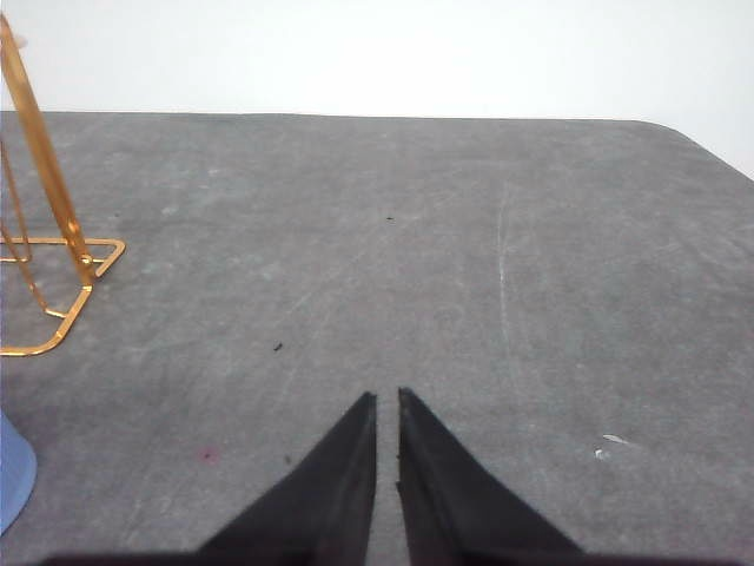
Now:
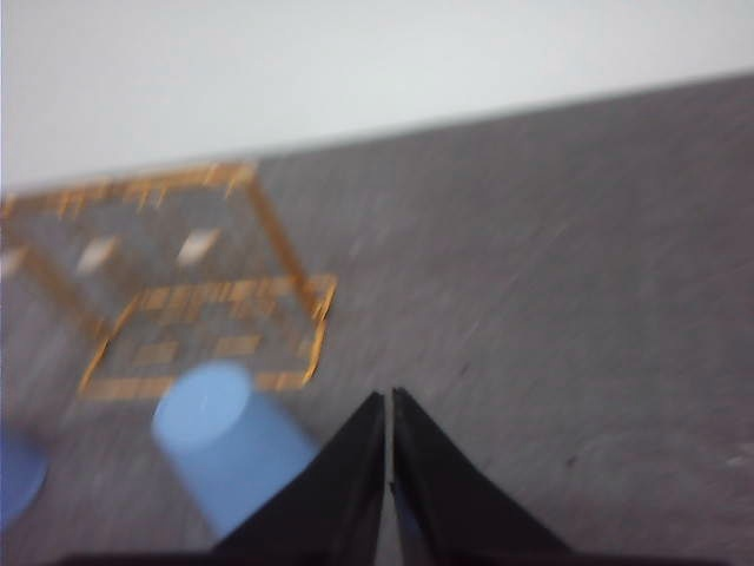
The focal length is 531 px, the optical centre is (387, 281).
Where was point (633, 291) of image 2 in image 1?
[484, 279]
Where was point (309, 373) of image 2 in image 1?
[52, 342]
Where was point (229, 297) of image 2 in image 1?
out of view
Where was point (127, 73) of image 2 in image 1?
out of view
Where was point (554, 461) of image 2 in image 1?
[381, 455]
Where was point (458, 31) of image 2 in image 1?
[322, 21]
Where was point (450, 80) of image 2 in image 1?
[309, 75]
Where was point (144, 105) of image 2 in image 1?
out of view
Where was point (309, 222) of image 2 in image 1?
[109, 184]
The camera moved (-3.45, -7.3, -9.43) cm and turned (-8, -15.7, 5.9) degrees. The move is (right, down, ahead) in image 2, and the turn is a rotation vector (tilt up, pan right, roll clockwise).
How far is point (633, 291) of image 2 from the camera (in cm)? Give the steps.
Match in image 1: (484, 279)
Lens distortion: small
Corrected for the turn = (484, 279) rotated by (8, 15.7, -5.9) degrees = (644, 181)
Disparity in y = 181 - 291 = -110 px
Pixels from centre = 181 - 281 = -100 px
Depth = (focal length * move down - pixels from centre * move ahead) / disparity = (531 * (-7.3) - (-100) * (-9.43)) / (-110) = (-3876.3 - 943) / (-110) = -4819.3 / (-110) = 43.8 cm
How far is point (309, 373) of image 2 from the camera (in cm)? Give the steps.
Match in image 1: (52, 342)
Lens distortion: small
Corrected for the turn = (52, 342) rotated by (8, 15.7, -5.9) degrees = (234, 287)
Disparity in y = 287 - 373 = -86 px
Pixels from centre = 287 - 281 = 6 px
Depth = (focal length * move down - pixels from centre * move ahead) / disparity = (531 * (-7.3) - 6 * (-9.43)) / (-86) = (-3876.3 - (-56.58)) / (-86) = -3819.72 / (-86) = 44.4 cm
